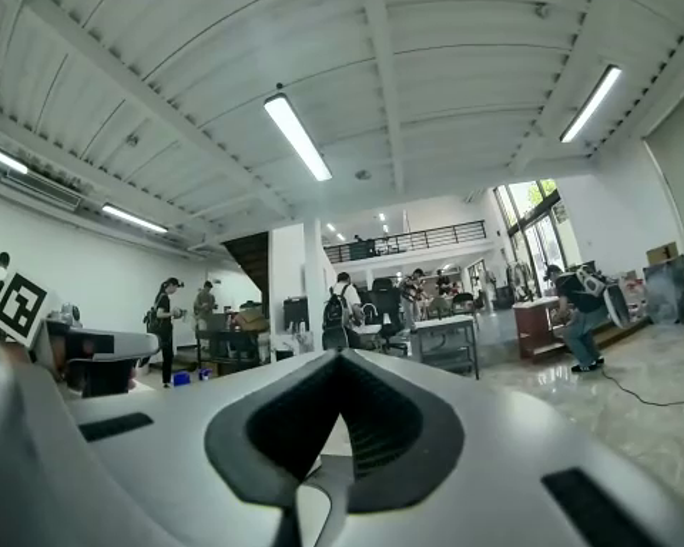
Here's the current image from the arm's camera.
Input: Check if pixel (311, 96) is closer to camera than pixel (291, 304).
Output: yes
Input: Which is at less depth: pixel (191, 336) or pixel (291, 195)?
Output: pixel (291, 195)
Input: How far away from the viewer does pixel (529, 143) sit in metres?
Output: about 2.39 meters
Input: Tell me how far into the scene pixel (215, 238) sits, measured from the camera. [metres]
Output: about 4.71 meters
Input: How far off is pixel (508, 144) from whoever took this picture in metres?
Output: about 2.60 meters
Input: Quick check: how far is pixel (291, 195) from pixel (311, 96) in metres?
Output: about 2.17 meters
